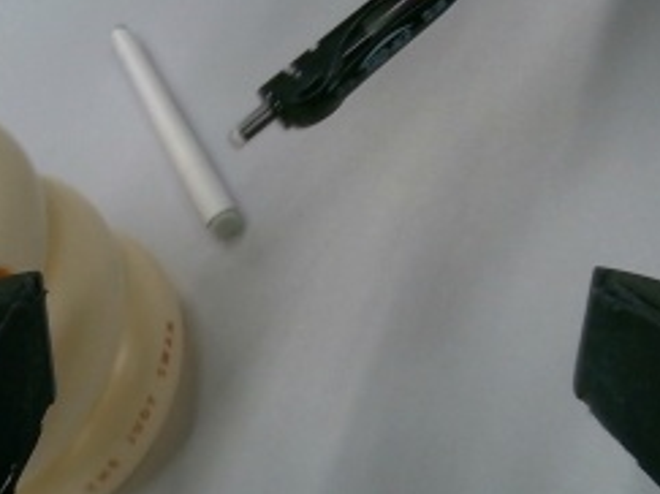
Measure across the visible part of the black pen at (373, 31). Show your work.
True size ~ 1.2 cm
Edge pixels: (358, 12), (392, 54)
Size in pixels = sqrt((392 - 358)**2 + (54 - 12)**2) = 54 px
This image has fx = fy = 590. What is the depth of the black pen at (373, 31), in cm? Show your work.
Depth = focal length * true size / size in pixels = 590 * 1.2 / 54 = 13.1 cm
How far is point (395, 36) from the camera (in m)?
0.131
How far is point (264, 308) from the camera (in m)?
0.195
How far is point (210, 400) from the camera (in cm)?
18.8
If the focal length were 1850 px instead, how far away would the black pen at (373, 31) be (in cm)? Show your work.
Depth = focal length * true size / size in pixels = 1850 * 1.2 / 54 = 41.1 cm
